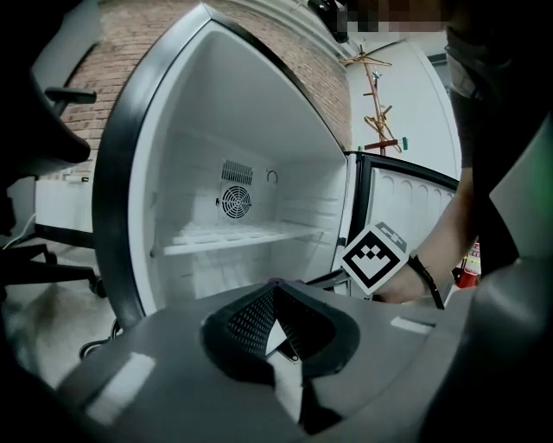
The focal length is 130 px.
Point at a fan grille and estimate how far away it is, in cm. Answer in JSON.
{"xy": [235, 202], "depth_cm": 31.3}
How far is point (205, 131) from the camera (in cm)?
21.9
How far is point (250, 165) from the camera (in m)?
0.340
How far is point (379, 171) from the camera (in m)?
0.277
